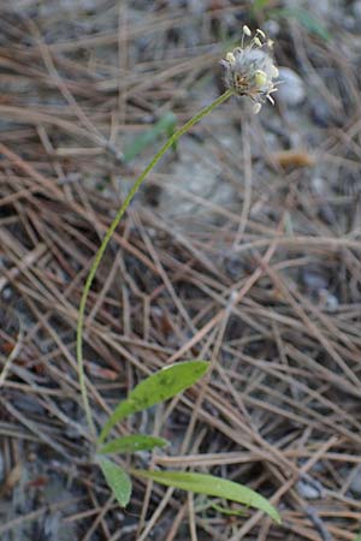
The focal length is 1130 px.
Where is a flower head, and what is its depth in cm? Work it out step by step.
Position in the image: (252, 69)
Opposite edges: (247, 27), (256, 112)
Apparent size = sqrt((256 - 247)^2 + (112 - 27)^2) = 85 px
Real size ≈ 1.9 cm
Depth = focal length * real size / apparent size = 1130 * 1.9 / 85 = 25.3 cm
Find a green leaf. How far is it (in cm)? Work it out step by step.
Position in the image: (211, 488)
Opposite edges: (132, 469), (277, 511)
Apparent size = sqrt((277 - 132)^2 + (511 - 469)^2) = 151 px
Real size ≈ 3.8 cm
Depth = focal length * real size / apparent size = 1130 * 3.8 / 151 = 28.4 cm
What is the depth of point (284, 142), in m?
0.424
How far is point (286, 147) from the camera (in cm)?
42.3
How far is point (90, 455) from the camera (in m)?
0.305
